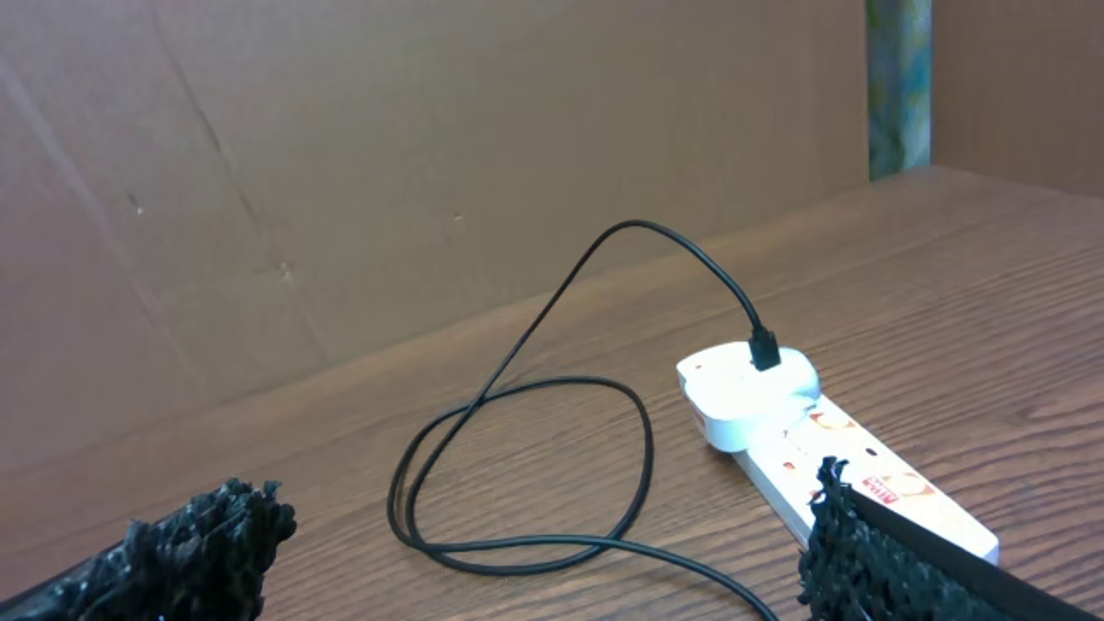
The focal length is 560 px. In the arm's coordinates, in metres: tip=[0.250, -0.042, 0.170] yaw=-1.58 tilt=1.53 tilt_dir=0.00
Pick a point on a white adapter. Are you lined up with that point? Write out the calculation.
White adapter: pixel (768, 420)
Where the gripper would land, going straight down: below the picture
Error right in the picture ≈ 0.081 m
Error up in the picture ≈ 0.171 m
Picture right, in the arm's axes = (cos(yaw), sin(yaw)) = (cos(-1.58), sin(-1.58)) = (-0.009, -1.000)
Picture up, in the arm's axes = (-sin(yaw), cos(yaw)) = (1.000, -0.009)
Move = error right × picture right + error up × picture up = 0.081 × (-0.009, -1.000) + 0.171 × (1.000, -0.009) = (0.170, -0.083) m
Target = tip + move = (0.250, -0.042) + (0.170, -0.083) = (0.420, -0.125) m
Distance to move = √(0.170² + (-0.083)²) = 0.189 m
Lined up (within 0.02 m)? 0.189 ≥ 0.02, so no
